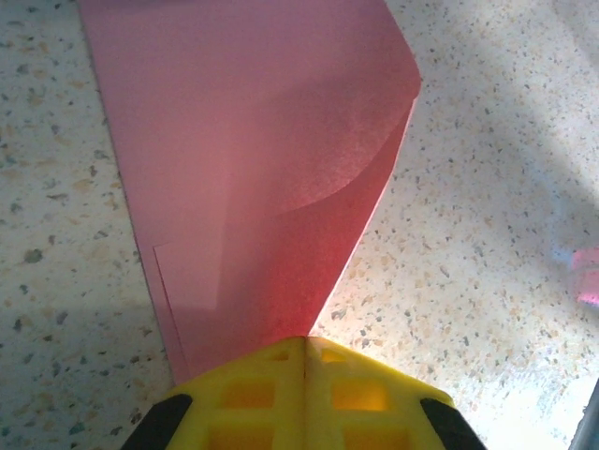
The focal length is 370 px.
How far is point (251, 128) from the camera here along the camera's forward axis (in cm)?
11.9

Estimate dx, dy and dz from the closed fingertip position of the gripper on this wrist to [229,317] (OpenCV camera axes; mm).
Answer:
(-21, -8, 10)

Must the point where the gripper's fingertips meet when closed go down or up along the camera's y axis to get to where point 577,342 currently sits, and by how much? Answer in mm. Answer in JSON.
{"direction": "down", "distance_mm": 28}

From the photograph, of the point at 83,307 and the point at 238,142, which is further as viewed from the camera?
the point at 238,142

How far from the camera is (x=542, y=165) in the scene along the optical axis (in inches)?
8.20

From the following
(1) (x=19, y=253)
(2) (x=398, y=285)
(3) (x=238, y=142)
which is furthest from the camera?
(2) (x=398, y=285)

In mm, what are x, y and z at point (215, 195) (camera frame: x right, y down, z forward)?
(-25, -9, 109)

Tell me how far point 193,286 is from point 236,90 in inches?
2.52

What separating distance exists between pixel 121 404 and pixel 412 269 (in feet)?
0.354

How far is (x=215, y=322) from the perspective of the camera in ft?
0.331

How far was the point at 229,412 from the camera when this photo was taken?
0.194ft

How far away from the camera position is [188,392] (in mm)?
65

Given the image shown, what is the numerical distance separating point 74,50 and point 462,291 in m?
0.163

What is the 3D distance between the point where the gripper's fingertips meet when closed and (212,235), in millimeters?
43

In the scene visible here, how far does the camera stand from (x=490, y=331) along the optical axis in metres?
0.160

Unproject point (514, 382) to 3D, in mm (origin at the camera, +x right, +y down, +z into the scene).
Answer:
(96, 70, 162)

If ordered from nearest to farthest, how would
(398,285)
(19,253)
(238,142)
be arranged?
(19,253), (238,142), (398,285)

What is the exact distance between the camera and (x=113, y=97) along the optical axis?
0.334 ft

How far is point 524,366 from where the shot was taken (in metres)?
0.167

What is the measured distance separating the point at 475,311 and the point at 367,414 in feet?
0.392

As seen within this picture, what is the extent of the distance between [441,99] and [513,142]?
0.184 feet

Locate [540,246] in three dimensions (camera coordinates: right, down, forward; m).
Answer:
(0.128, 0.011, 0.192)

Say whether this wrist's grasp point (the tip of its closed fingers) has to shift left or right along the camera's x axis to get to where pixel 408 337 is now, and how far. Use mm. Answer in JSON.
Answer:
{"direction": "right", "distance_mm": 40}

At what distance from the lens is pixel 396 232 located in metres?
0.144

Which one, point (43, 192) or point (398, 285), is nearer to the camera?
point (43, 192)

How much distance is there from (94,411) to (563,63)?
0.321 meters
